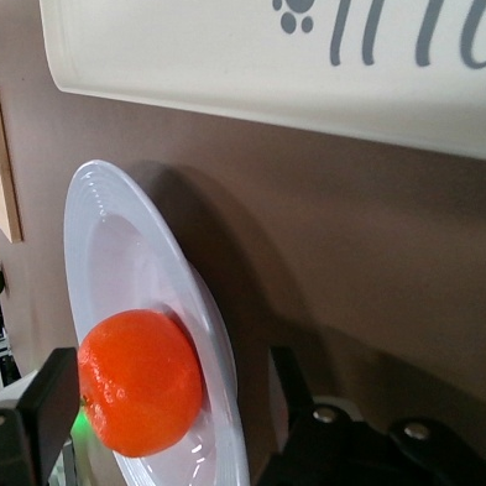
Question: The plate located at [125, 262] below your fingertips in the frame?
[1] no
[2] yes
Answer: [1]

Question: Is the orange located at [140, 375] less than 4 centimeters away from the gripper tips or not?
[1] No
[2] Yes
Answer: [1]

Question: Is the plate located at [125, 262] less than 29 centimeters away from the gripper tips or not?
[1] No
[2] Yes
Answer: [2]

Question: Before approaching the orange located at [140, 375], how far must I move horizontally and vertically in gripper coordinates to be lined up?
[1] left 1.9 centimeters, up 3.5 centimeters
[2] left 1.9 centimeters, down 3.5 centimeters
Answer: [2]

